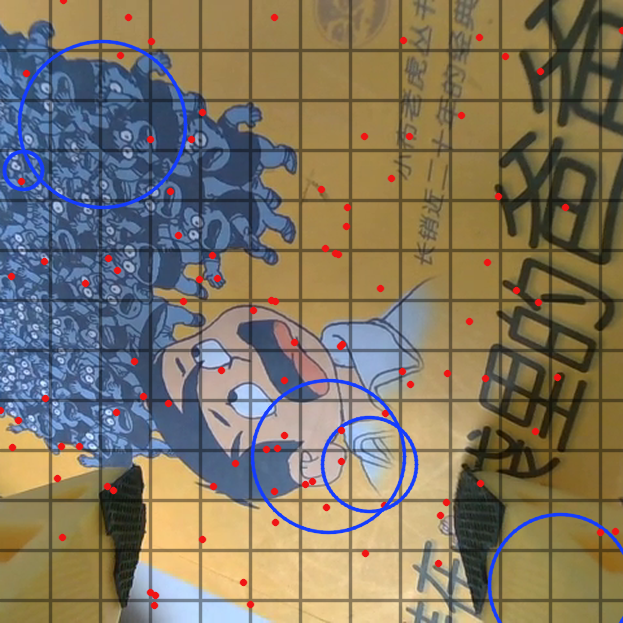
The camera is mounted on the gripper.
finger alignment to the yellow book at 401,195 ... right: 1 cm; up: 5 cm
